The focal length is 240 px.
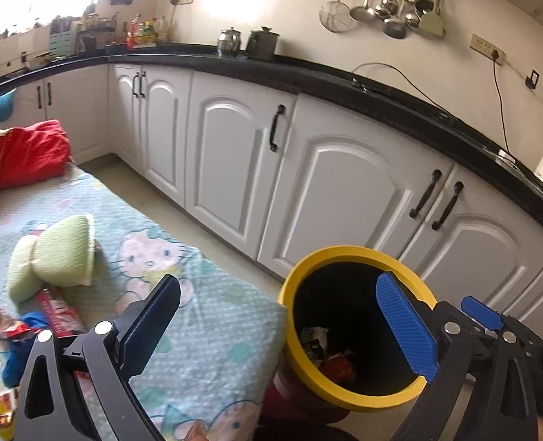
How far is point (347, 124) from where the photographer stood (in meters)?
0.488

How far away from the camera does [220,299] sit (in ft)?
0.739

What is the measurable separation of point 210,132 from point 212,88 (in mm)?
147

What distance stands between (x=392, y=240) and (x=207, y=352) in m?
0.511

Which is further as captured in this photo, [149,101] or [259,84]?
[149,101]

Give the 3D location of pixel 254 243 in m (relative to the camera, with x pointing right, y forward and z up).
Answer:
(-0.058, 0.844, -0.080)

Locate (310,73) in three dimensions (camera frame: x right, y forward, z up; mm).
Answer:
(92, 497, 351)

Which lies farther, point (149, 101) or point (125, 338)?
point (149, 101)

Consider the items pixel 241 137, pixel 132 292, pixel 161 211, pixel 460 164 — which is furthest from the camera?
pixel 161 211

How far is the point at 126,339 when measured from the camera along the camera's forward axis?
0.206 ft

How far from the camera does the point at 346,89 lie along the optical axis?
0.434m

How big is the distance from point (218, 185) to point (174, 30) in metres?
1.442

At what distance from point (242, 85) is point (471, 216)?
663 mm

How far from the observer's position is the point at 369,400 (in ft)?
0.645

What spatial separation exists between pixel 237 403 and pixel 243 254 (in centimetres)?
86.3

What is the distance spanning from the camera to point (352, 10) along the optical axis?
27.35 inches

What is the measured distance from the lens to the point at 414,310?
7.6 cm

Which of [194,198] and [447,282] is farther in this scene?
[194,198]

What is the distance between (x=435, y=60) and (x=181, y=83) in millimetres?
993

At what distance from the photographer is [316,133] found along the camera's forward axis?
54.0 cm

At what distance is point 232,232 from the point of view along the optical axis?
0.896 meters

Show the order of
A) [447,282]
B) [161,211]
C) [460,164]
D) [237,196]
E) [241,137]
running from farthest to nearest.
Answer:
[161,211]
[237,196]
[241,137]
[447,282]
[460,164]

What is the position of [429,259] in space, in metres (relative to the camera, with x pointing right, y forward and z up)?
(0.389, 0.502, -0.101)
